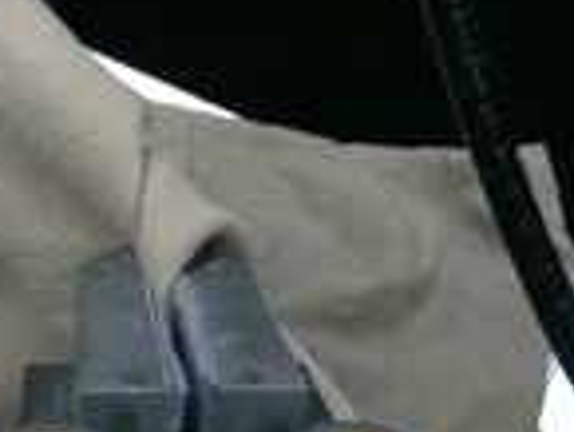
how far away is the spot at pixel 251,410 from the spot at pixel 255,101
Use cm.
115.7

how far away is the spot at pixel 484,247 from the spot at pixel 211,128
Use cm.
14.1

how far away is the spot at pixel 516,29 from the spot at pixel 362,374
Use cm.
72.0

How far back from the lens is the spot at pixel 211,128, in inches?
17.5

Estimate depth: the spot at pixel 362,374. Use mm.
342

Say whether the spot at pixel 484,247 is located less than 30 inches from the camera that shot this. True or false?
true

